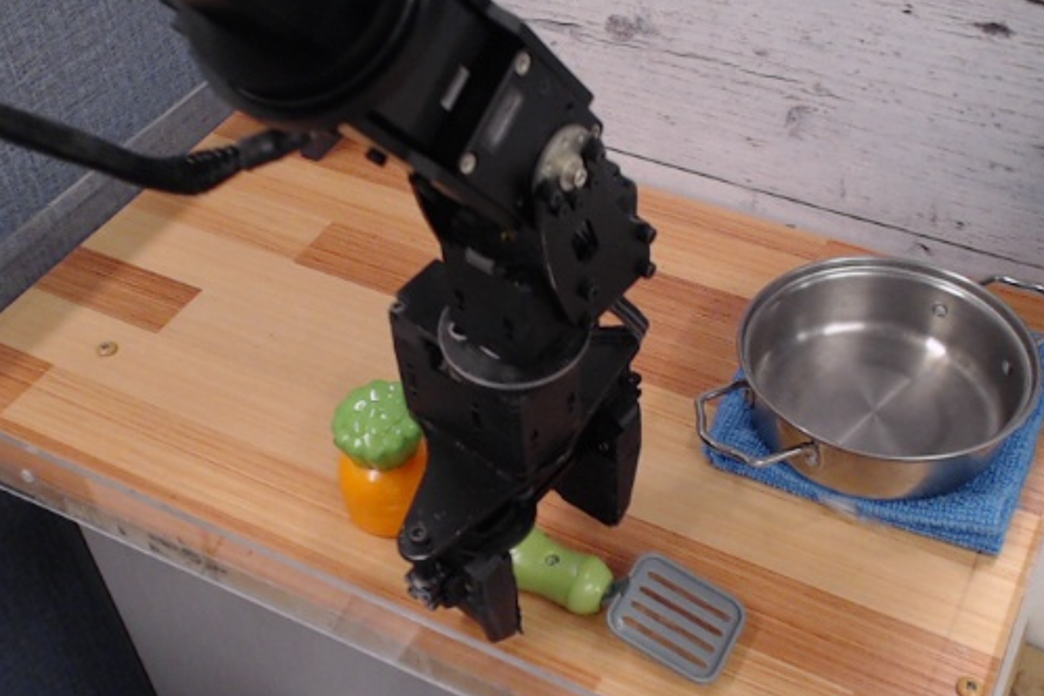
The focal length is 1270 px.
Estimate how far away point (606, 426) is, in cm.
39.1
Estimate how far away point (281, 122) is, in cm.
21.3
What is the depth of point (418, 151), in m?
0.242
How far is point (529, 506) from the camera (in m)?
0.382
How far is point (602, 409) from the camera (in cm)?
39.1
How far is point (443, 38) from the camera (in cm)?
23.4
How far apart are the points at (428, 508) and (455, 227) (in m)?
0.085
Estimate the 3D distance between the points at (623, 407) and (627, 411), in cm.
0.2
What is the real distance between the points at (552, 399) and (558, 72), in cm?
10.9
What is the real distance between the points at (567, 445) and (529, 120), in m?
0.128
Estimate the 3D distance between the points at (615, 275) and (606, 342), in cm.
7.4
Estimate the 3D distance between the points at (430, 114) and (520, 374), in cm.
9.6
